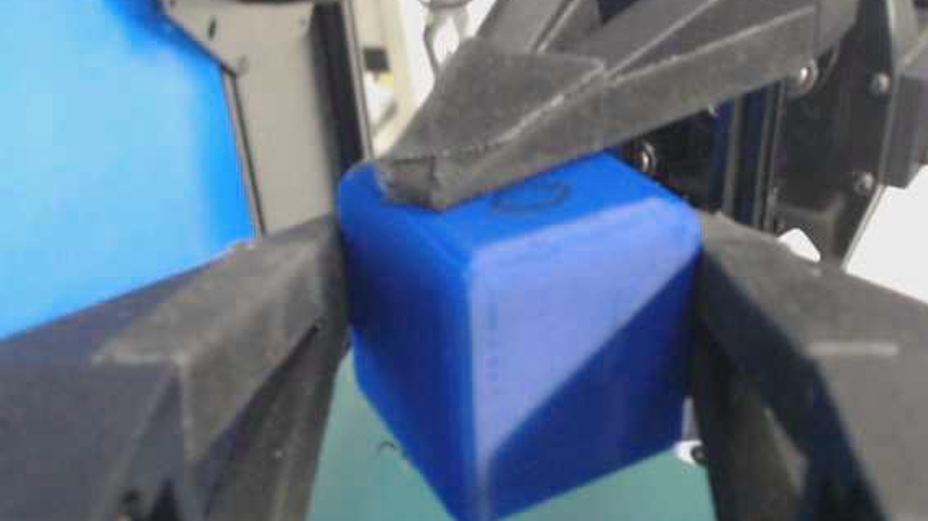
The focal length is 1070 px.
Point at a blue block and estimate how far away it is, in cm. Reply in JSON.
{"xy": [509, 338], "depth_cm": 12.0}
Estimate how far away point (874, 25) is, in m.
0.214
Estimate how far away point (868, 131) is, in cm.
22.2
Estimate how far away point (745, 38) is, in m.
0.166
